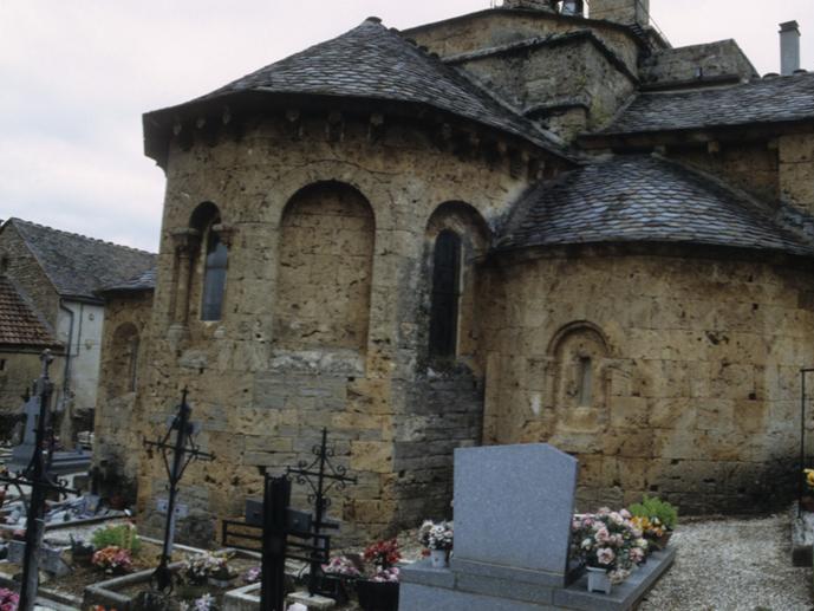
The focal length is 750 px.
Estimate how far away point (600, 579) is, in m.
5.965
